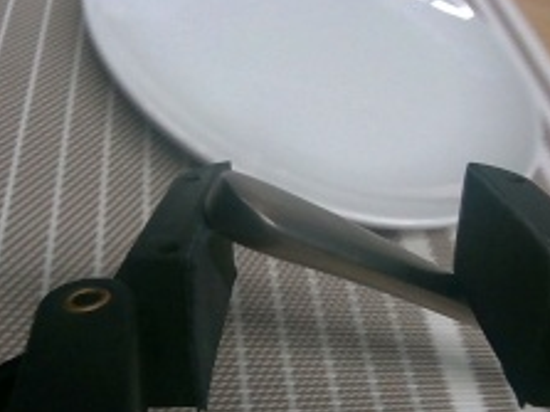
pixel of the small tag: no small tag in view
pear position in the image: pear not found
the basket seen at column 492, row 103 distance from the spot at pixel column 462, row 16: not in view
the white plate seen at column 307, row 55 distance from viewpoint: 23.4 centimetres
